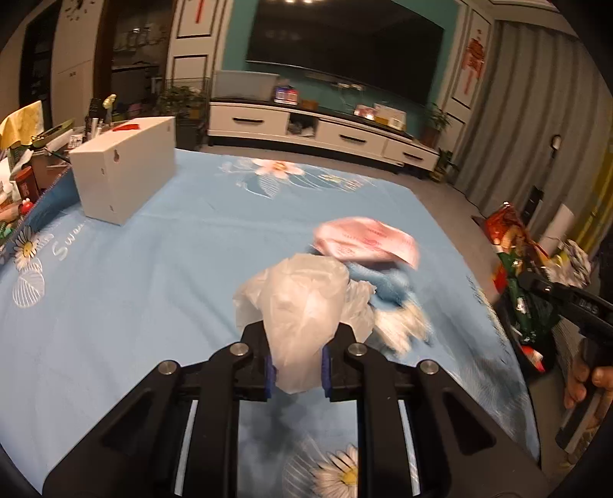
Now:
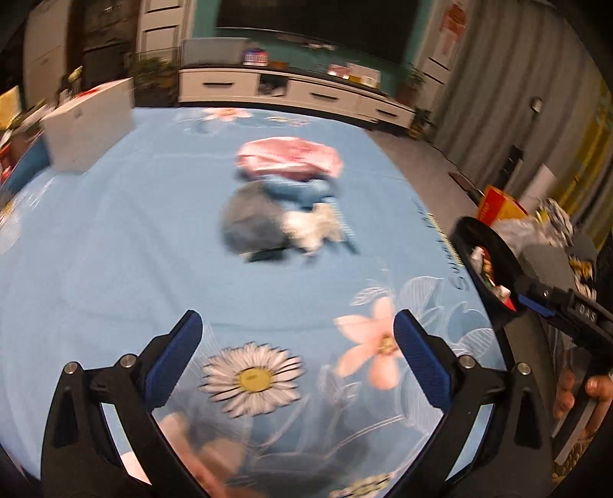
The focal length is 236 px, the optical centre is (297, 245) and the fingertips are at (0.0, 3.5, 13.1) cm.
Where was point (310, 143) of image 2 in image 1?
[387, 227]
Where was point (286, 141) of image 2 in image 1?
[365, 224]
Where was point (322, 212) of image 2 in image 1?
[410, 314]
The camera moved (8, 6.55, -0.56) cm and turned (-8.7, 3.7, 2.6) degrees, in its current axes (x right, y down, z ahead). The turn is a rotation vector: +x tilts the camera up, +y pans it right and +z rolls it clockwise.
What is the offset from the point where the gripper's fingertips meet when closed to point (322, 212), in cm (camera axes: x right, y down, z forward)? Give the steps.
Match in image 1: (410, 314)
Lens distortion: too large to triangulate
Depth by eye ≈ 23.4 cm
Right of the camera = (x − centre x) × depth / focal length = (322 − 297) × 23.4 / 236 = 2.5 cm
Down from the camera = (y − centre y) × depth / focal length = (212 − 245) × 23.4 / 236 = -3.3 cm
Offset = (right, down, depth) − fingertips = (2.5, -3.3, 23.4) − (0.0, 3.5, 13.1) = (2.5, -6.8, 10.3) cm
Would the fingertips close on that exact spot? no
